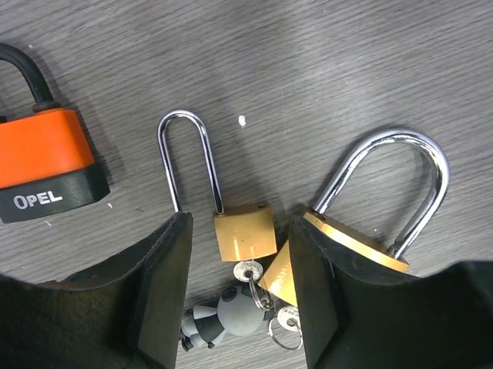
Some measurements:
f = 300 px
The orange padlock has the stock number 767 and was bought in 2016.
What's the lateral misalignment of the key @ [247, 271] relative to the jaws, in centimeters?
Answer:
0.3 to the right
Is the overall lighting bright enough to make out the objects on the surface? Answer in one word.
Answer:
Yes
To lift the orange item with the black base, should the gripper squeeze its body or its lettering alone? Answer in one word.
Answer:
Body
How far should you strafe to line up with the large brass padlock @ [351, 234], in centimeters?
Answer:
5.8 to the right
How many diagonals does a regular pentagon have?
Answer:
A regular pentagon has five diagonals.
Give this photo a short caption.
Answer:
Padlocks on a grey surface
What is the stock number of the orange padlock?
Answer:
The stock number of the orange padlock is 767.
